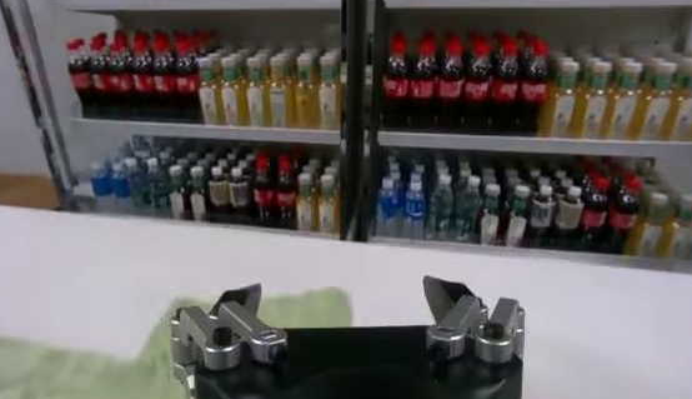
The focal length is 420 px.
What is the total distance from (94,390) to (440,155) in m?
1.195

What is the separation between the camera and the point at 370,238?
4.149 feet

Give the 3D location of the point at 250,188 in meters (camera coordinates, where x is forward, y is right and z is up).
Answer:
(1.307, -0.304, 0.036)

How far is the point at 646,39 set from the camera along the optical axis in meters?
1.289

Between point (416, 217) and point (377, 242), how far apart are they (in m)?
0.138

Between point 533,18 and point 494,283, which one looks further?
point 533,18

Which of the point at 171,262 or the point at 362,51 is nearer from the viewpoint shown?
the point at 171,262

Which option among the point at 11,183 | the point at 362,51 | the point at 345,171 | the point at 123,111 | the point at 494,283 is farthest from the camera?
the point at 11,183

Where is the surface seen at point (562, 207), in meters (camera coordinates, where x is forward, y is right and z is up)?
(1.153, 0.597, -0.021)

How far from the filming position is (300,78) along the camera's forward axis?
1171mm

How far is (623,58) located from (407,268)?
3.445 feet

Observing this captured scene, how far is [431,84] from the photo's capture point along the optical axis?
3.653 ft

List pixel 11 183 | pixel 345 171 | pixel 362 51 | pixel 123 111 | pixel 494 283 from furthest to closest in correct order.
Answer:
pixel 11 183 → pixel 123 111 → pixel 345 171 → pixel 362 51 → pixel 494 283

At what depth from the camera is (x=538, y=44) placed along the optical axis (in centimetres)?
108.9

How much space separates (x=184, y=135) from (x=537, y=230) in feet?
3.519

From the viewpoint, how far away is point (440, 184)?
1.190 m

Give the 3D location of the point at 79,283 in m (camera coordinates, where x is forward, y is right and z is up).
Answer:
(0.426, -0.282, -0.088)

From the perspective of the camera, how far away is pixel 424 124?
3.795 ft

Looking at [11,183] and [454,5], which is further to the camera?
[11,183]

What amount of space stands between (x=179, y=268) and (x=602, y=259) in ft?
3.805

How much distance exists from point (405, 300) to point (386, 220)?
838 millimetres

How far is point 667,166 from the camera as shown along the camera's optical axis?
125.9 cm

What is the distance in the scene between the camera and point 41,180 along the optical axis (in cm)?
218.6
